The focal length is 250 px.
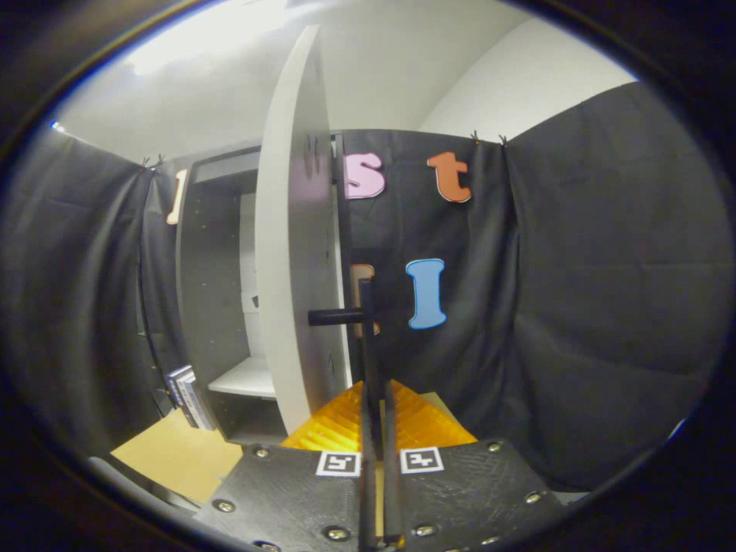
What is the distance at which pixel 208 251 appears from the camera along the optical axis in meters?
0.569

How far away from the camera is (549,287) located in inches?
33.57

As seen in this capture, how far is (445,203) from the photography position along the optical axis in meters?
0.985

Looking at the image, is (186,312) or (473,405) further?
(473,405)

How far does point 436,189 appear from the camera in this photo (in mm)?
981

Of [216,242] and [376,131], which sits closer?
[216,242]

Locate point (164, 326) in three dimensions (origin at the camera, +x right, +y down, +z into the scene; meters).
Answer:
(-0.919, 0.247, 0.830)

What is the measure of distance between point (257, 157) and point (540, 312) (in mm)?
1193

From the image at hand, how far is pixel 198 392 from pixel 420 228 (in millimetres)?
1092

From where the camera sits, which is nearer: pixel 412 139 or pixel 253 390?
pixel 253 390

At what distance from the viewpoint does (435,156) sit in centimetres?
97.5

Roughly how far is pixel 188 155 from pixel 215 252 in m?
0.768

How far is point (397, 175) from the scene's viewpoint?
3.182 feet

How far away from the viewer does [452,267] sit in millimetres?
1001

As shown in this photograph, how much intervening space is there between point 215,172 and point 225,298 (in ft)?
1.314

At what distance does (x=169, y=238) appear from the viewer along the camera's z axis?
0.842 meters

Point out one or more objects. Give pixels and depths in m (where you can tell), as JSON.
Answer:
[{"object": "cabinet door", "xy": [294, 230]}, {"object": "door handle", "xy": [365, 330]}, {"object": "shelf", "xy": [250, 379], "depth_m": 0.529}]

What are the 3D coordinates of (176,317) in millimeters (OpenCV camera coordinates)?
(-836, 196, 847)
